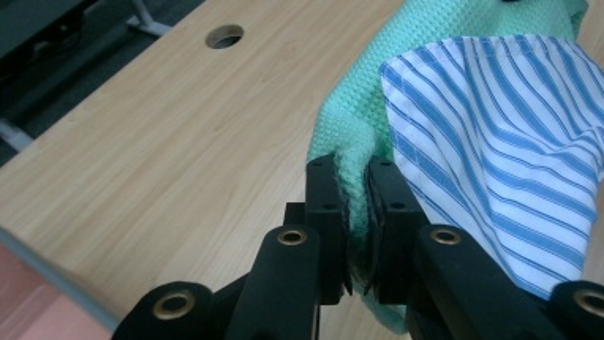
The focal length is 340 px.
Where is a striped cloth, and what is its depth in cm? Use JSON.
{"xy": [513, 127], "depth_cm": 12.1}
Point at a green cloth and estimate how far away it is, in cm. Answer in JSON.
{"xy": [350, 136], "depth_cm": 10.4}
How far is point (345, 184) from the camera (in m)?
0.095
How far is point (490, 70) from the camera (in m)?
0.120
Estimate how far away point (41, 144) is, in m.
0.370
